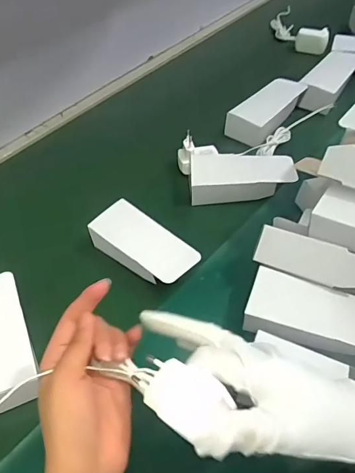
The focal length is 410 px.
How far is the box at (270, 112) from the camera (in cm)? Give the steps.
Opposite edges: (233, 139), (296, 81)
Real size ~ 14.3 cm
Size in the image = sqrt((296 - 233)**2 + (139 - 81)**2) = 86 px
Depth = focal length * real size / size in the image = 410 * 14.3 / 86 = 68.2 cm
